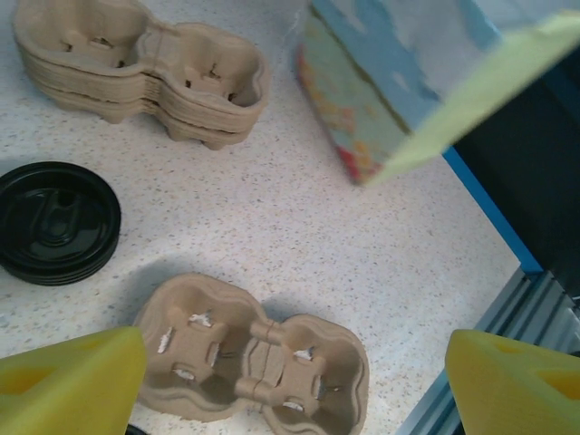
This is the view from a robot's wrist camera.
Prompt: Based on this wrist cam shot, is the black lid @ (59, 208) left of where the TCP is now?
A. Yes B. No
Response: A. Yes

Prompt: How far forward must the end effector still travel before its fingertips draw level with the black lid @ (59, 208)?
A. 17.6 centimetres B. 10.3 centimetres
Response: A. 17.6 centimetres

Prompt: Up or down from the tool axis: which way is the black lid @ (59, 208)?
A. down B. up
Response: A. down

